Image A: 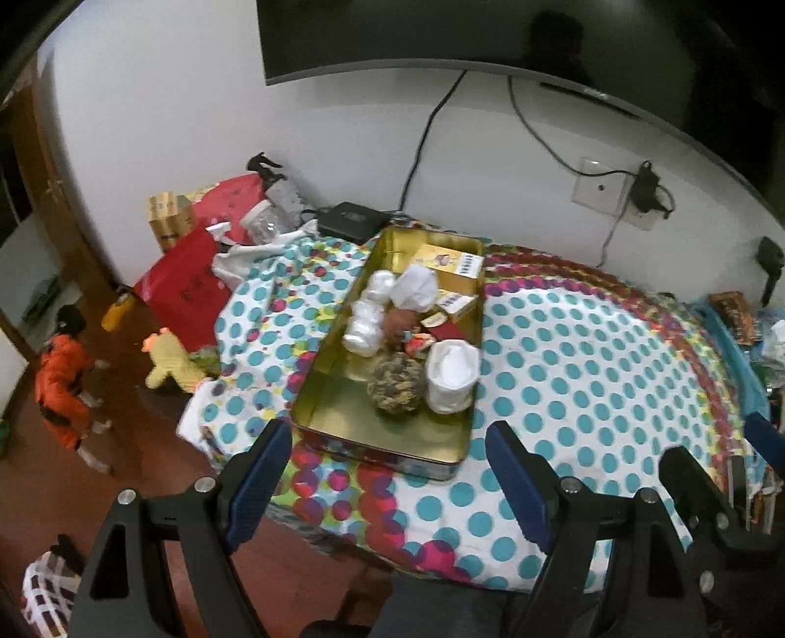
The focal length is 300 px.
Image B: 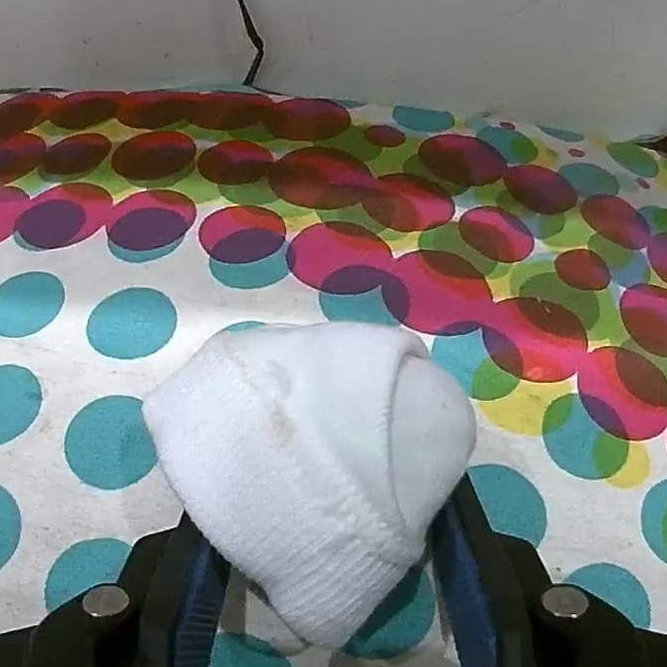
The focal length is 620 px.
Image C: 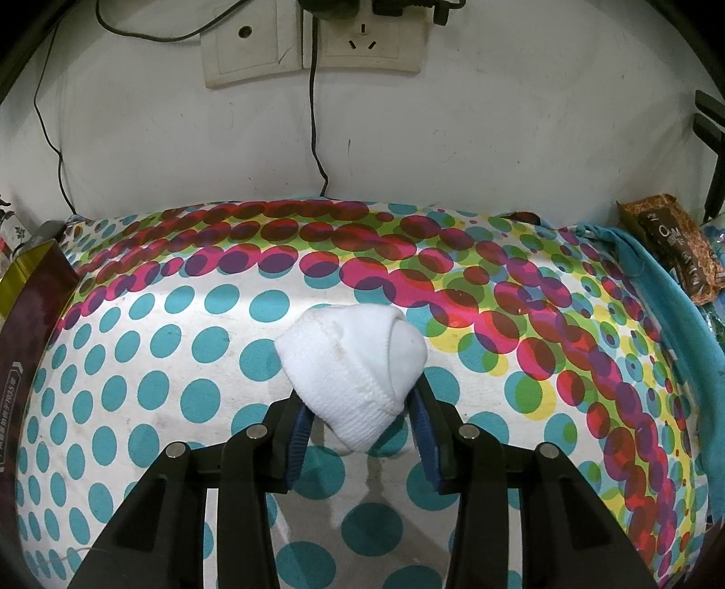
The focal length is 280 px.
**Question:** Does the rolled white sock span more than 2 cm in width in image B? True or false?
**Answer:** true

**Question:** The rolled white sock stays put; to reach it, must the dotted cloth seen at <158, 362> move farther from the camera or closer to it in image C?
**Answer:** closer

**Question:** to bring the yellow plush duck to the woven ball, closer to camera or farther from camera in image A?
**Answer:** closer

